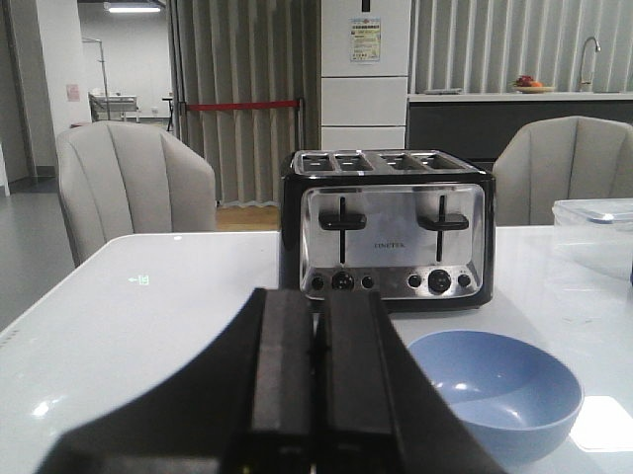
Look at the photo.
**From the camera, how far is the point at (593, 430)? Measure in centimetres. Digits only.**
39.8

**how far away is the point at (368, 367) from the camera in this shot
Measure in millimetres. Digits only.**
86

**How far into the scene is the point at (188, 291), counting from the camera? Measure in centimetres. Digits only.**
66.8

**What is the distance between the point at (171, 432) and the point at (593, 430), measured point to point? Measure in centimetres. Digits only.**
43.9

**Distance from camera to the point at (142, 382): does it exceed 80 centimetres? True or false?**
False

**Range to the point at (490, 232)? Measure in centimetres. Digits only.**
56.9

